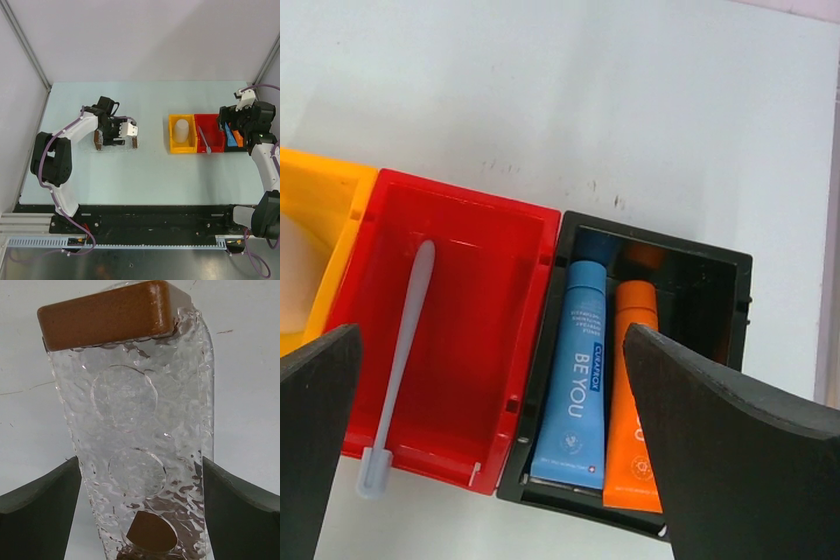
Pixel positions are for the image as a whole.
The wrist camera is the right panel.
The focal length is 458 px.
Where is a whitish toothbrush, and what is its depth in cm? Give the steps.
Location: (403, 351)
Edge pixels: (368, 499), (422, 244)
Span in the image = sqrt((422 - 368)**2 + (499 - 244)**2) = 261 px
Physical span ~ 17.8 cm
Distance = focal length * physical span / span in the image = 458 * 17.8 / 261 = 31.2 cm
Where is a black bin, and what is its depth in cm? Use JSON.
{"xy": [700, 293], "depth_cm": 31.6}
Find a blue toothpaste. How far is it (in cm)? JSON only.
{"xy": [574, 374], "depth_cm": 29.6}
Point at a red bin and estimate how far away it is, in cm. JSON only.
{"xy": [468, 338], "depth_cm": 34.3}
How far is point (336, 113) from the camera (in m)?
0.397
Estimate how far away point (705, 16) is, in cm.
43.0
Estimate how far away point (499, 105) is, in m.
0.401
